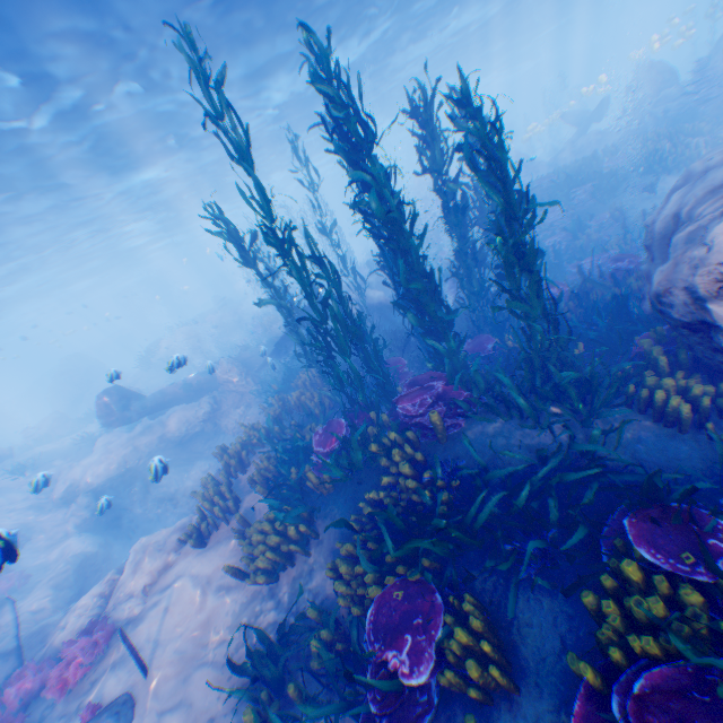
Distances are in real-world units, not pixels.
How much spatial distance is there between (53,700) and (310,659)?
5.72 meters

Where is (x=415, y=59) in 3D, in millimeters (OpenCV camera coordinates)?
(4012, -22596, 27031)

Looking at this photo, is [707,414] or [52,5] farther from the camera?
[52,5]

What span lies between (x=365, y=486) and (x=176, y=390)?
1422 centimetres

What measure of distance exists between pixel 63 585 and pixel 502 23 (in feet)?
146

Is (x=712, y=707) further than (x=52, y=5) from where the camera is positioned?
No

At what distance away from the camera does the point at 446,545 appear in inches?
172

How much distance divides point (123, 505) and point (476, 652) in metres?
20.2

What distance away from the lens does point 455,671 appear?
13.6 ft

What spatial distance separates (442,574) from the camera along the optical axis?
16.8 ft

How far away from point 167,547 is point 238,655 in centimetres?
379

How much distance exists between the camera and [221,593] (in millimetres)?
7258

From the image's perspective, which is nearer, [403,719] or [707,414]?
[403,719]

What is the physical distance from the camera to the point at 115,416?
1620 centimetres

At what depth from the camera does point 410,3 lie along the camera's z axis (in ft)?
60.1

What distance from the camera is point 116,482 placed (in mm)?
17781

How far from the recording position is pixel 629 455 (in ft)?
16.6

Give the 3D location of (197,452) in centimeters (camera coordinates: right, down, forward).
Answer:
(-846, 468, 1861)

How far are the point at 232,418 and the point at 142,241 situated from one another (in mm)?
33093

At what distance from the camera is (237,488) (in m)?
9.52

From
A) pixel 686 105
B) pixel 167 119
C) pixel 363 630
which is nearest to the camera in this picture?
pixel 363 630

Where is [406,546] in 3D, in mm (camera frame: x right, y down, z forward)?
(571, 2363, 4625)

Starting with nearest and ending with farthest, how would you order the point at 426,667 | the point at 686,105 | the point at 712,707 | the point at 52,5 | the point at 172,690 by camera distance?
the point at 712,707, the point at 426,667, the point at 172,690, the point at 52,5, the point at 686,105
